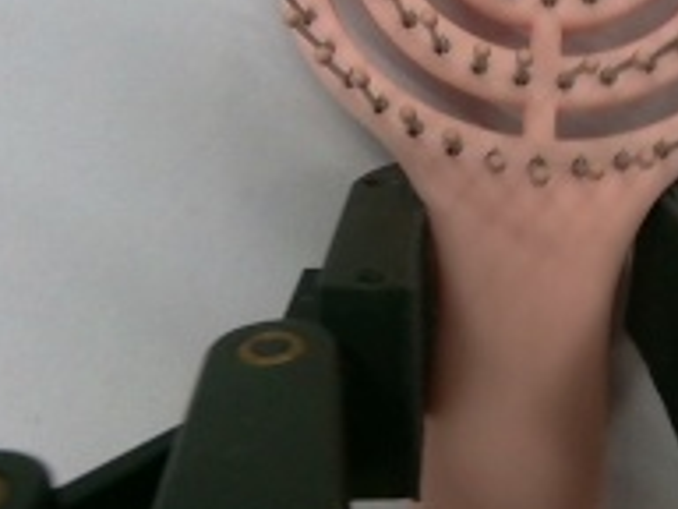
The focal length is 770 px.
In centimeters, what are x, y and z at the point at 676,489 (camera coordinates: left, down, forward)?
(-4.8, 3.4, 10.4)

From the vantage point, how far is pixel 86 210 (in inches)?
4.58

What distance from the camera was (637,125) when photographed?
80 mm

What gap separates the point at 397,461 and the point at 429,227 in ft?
0.087

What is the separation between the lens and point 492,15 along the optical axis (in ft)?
0.268

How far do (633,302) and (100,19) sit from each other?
8.2 cm

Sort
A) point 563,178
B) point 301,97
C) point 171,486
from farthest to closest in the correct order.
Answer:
point 301,97
point 563,178
point 171,486

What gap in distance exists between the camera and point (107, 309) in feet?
0.384

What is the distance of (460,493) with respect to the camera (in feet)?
0.279

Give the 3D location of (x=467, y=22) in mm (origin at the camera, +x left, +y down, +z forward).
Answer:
(-14, -26, 83)

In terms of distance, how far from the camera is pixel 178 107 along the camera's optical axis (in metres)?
0.112

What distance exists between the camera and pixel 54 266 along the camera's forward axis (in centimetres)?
11.8

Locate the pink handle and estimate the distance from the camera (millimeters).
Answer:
[520, 351], 85 millimeters

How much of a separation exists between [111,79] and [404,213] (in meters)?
0.051

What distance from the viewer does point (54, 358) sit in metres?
0.119

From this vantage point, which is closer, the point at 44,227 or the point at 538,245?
the point at 538,245

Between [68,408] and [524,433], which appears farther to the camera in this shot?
[68,408]

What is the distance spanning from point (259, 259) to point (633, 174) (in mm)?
55
